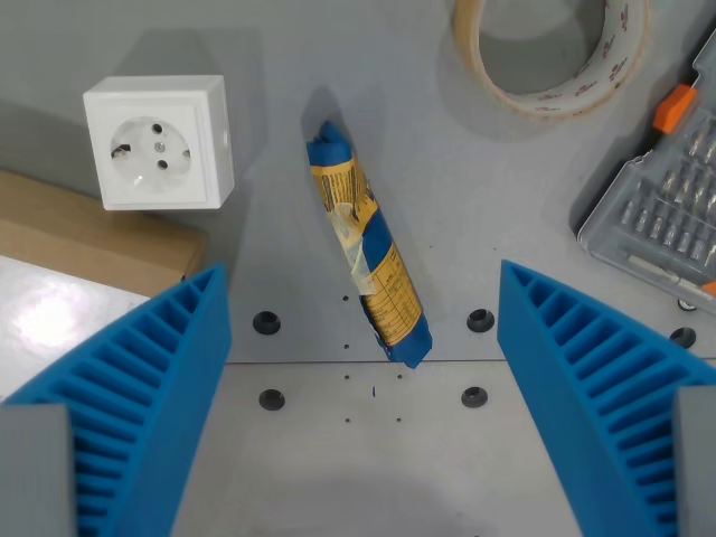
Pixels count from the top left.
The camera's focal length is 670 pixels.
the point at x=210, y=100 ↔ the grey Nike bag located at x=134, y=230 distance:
not visible
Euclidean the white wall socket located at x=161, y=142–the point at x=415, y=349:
189 mm
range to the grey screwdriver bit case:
391 mm
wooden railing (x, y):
wooden railing not visible
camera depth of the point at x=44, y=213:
365 mm
